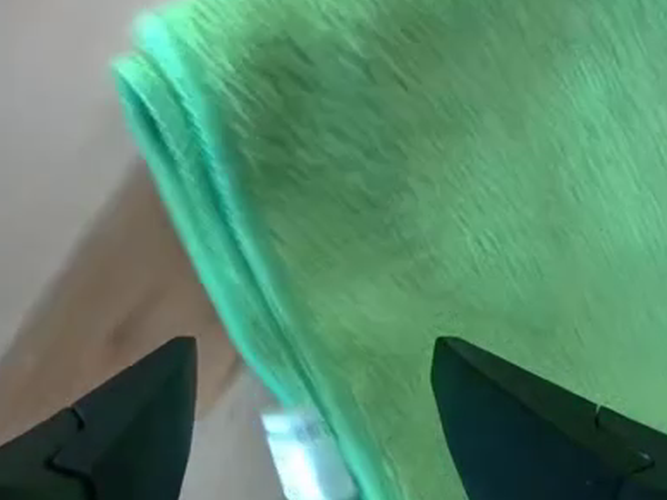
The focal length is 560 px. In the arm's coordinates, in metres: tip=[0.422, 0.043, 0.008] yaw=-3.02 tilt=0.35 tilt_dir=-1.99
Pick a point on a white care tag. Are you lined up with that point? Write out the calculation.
White care tag: at (317, 483)
Where the gripper would land: (312, 354)
Gap right in the picture ≈ 0.001 m
Gap up in the picture ≈ -0.030 m
Picture right, in the arm's axes = (cos(yaw), sin(yaw)) = (cos(-3.02), sin(-3.02)) = (-0.993, -0.121)
Picture up, in the arm's axes = (-sin(yaw), cos(yaw)) = (0.121, -0.993)
Move = gap right * picture right + gap up * picture up = 0.001 * (-0.993, -0.121) + (-0.030) * (0.121, -0.993) = (-0.005, 0.030) m
Goal = tip + move = (0.422, 0.043) + (-0.005, 0.030) = (0.417, 0.073) m
Distance to move = sqrt((-0.005)^2 + 0.030^2) = 0.030 m
Lined up (within 0.02 m)? 0.030 >= 0.02, so no
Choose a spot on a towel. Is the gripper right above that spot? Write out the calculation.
Towel: at (482, 143)
Where the gripper would land: (312, 354)
Gap right in the picture ≈ 0.042 m
Gap up in the picture ≈ 0.046 m
Picture right, in the arm's axes = (cos(yaw), sin(yaw)) = (cos(-3.02), sin(-3.02)) = (-0.993, -0.121)
Picture up, in the arm's axes = (-sin(yaw), cos(yaw)) = (0.121, -0.993)
Move = gap right * picture right + gap up * picture up = 0.042 * (-0.993, -0.121) + 0.046 * (0.121, -0.993) = (-0.036, -0.051) m
Goal = tip + move = (0.422, 0.043) + (-0.036, -0.051) = (0.386, -0.008) m
Distance to move = sqrt((-0.036)^2 + (-0.051)^2) = 0.062 m
Lined up (within 0.02 m)? 0.062 >= 0.02, so no
